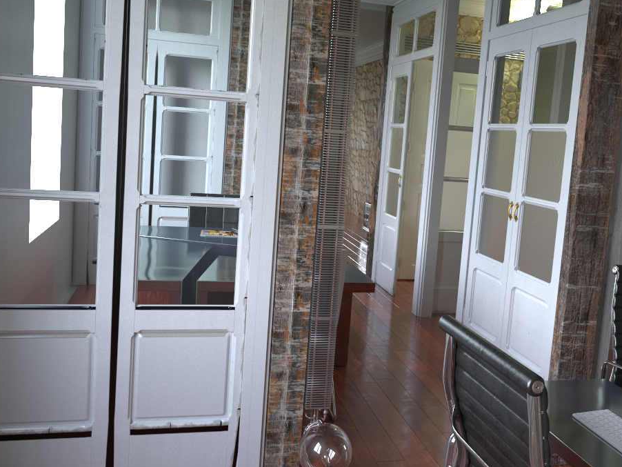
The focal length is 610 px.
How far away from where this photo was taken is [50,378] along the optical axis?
98.0 inches

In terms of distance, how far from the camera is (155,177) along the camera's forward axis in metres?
2.44

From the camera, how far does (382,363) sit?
4065 mm

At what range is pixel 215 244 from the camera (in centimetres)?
253

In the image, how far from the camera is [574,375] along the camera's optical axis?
9.40ft

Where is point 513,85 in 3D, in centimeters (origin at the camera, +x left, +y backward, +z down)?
(-128, -378, -93)

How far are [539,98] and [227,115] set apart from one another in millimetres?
1995

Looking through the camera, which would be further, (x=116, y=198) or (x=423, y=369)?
(x=423, y=369)

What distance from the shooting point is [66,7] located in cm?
226

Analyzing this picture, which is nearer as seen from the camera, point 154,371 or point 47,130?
point 47,130

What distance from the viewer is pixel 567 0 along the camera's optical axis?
3.24m

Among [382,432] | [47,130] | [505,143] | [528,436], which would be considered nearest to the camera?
[528,436]

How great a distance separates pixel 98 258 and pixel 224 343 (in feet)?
2.05

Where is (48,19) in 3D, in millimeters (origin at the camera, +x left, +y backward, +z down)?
(981, -2253, -799)

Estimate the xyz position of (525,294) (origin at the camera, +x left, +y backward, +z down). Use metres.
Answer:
(-1.27, -3.62, 0.36)

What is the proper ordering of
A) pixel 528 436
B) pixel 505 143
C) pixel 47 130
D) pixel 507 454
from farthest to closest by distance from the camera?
1. pixel 505 143
2. pixel 47 130
3. pixel 507 454
4. pixel 528 436

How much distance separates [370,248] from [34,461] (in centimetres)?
441

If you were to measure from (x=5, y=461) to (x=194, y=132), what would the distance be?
149 centimetres

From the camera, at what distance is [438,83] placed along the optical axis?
4856 mm

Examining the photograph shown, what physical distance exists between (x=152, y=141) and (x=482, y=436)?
1.61m

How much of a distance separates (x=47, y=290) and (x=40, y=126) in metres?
0.64

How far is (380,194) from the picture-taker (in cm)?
613

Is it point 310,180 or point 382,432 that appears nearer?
point 310,180
